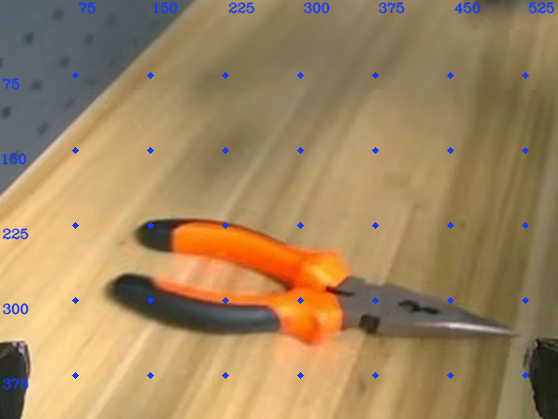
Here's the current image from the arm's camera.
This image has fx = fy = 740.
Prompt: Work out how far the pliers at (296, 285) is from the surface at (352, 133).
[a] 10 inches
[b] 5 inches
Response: [b] 5 inches

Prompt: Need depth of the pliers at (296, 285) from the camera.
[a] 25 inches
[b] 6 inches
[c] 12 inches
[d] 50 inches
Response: [c] 12 inches

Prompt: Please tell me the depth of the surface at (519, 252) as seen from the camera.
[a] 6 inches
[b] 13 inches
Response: [b] 13 inches

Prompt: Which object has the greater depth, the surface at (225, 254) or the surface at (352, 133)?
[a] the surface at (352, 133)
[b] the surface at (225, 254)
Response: [a] the surface at (352, 133)

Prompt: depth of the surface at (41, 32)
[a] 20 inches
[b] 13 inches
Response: [b] 13 inches

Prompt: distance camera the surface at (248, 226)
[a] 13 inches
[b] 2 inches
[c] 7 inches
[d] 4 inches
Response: [a] 13 inches

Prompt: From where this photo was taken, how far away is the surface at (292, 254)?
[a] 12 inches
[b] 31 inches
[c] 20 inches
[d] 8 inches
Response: [a] 12 inches

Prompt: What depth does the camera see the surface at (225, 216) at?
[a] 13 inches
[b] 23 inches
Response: [a] 13 inches

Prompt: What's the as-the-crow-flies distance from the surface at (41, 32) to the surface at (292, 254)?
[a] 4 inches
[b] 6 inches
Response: [b] 6 inches

